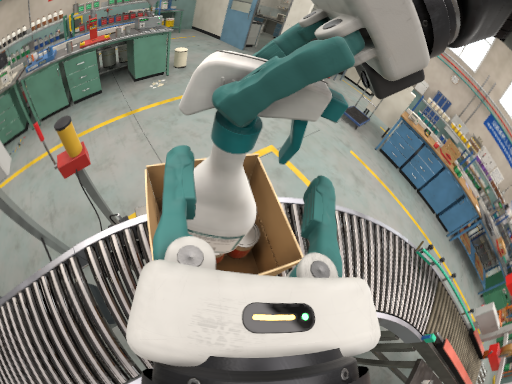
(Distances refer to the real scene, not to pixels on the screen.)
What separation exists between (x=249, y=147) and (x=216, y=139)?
23mm

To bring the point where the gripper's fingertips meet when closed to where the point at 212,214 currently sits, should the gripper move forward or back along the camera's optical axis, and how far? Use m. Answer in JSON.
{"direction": "forward", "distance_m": 0.068}

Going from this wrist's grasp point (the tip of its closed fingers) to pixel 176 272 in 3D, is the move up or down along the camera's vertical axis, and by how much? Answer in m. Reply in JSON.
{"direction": "down", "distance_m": 0.031}

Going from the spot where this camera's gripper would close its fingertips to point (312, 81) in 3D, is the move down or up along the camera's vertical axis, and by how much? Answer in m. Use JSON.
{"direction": "up", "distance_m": 0.034}

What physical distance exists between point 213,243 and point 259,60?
0.214 meters

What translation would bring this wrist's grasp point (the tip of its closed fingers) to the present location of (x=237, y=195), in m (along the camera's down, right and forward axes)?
(0.015, -0.015, 0.051)

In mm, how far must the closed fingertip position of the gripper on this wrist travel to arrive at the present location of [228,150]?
23

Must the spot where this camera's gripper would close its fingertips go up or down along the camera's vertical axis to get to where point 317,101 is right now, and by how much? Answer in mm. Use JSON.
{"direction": "up", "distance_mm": 39}

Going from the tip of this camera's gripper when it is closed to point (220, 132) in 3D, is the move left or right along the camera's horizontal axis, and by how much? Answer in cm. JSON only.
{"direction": "left", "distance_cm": 2.1}

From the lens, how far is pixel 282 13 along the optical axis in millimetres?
6183

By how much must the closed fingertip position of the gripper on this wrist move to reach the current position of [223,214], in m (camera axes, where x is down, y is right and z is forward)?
(0.034, -0.030, 0.069)

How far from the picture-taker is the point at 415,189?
9.327 ft

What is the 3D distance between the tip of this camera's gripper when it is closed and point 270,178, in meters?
1.893

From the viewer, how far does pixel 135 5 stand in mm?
3222

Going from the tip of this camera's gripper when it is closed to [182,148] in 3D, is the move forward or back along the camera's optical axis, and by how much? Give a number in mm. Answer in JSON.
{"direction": "back", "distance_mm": 22}

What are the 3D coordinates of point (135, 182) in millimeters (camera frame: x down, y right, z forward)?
(-87, -1100, 1565)

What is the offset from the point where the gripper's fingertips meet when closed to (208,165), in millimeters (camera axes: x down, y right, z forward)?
(-10, -37, 33)

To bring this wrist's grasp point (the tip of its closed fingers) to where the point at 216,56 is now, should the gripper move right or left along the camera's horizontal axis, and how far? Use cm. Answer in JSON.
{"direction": "left", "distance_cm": 1.9}

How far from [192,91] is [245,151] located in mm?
54

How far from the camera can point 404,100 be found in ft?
9.158
